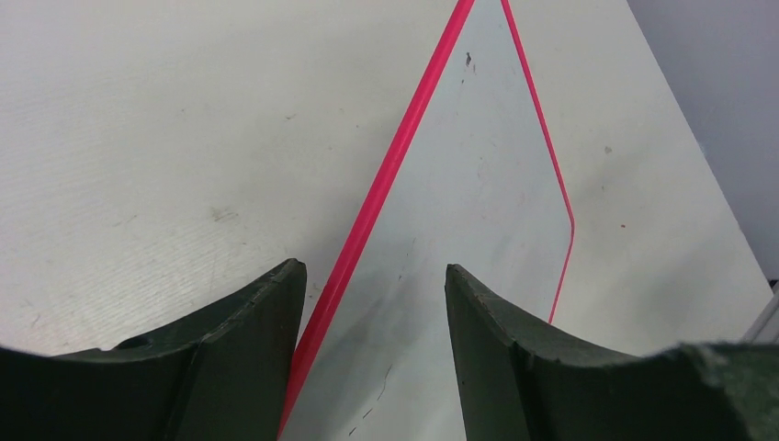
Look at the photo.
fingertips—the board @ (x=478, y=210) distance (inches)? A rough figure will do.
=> 4
